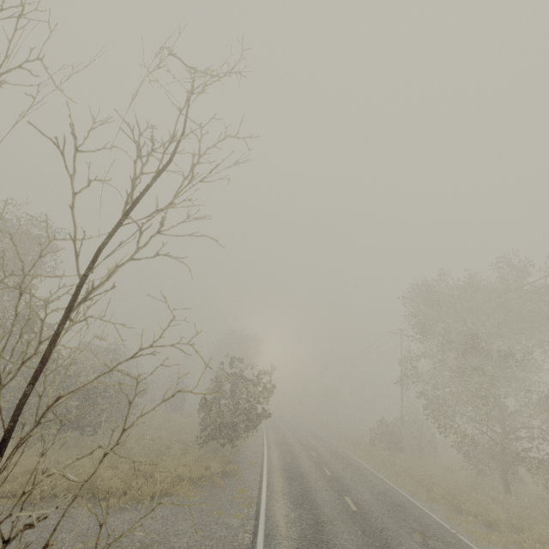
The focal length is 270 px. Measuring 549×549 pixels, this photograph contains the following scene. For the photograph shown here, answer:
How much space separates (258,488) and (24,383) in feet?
44.8

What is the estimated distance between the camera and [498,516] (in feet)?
38.5

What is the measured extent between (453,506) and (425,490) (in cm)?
258

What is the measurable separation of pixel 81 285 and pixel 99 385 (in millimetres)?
17338

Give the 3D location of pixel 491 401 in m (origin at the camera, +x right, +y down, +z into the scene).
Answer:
(11.62, 6.76, 14.67)

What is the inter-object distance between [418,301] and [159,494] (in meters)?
20.0

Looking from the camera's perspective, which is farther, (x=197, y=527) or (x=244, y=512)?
(x=244, y=512)

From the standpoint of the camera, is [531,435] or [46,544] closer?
[46,544]

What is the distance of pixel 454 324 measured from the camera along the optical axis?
1792cm

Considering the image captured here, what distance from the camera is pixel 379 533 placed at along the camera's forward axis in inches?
356

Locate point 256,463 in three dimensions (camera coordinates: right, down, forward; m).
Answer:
(-1.05, 11.27, 16.36)

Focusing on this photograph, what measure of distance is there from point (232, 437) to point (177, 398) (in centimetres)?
2112

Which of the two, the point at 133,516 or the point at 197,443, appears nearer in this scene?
the point at 133,516

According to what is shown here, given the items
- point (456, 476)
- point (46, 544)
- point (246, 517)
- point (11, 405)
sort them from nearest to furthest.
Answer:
point (46, 544), point (246, 517), point (11, 405), point (456, 476)

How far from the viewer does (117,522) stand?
28.2 ft

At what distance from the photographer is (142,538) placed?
7.64 m

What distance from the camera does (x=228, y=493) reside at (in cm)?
1158

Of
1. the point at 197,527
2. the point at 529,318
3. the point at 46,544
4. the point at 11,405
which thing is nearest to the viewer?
the point at 46,544

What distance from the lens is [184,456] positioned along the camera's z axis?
15.1 m

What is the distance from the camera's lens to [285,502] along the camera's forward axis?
10859 mm

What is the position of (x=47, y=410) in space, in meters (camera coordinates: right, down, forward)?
(-2.51, 1.50, 3.03)

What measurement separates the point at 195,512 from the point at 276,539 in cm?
319
